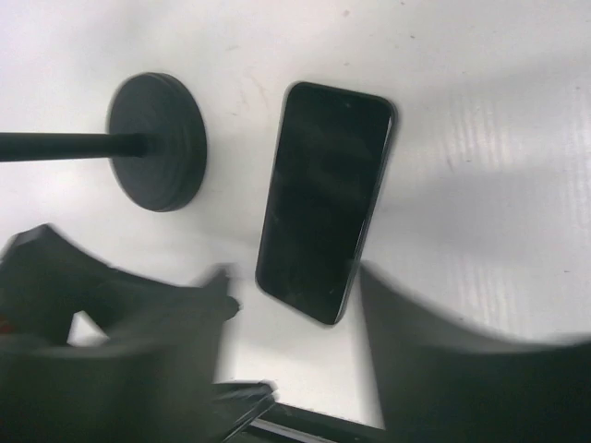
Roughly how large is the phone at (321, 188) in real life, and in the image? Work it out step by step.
True size ≈ 14.2 cm
Opposite edges: (294, 307), (345, 90)
Size in pixels = sqrt((345 - 294)^2 + (307 - 90)^2) = 223 px
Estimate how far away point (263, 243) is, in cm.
25.0
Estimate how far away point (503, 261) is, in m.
0.176
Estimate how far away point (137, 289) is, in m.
0.199
